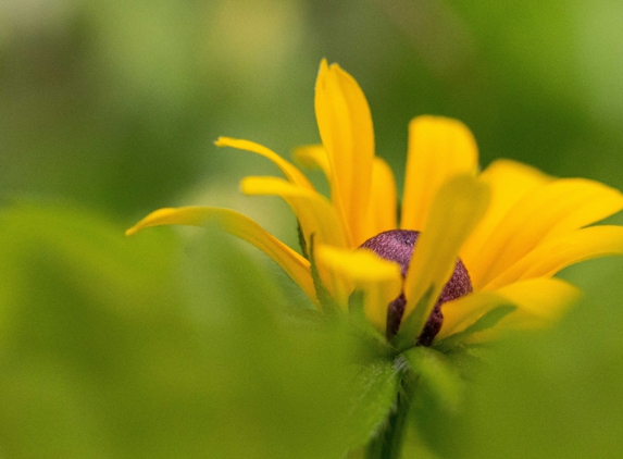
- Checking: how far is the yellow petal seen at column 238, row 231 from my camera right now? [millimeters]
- approximately 129 millimeters
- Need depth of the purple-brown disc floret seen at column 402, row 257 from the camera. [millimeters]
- approximately 148 millimeters
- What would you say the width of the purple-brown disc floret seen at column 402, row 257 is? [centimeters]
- approximately 1.6 centimeters
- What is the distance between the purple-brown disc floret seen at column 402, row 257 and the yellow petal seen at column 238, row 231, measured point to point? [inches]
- approximately 1.2 inches
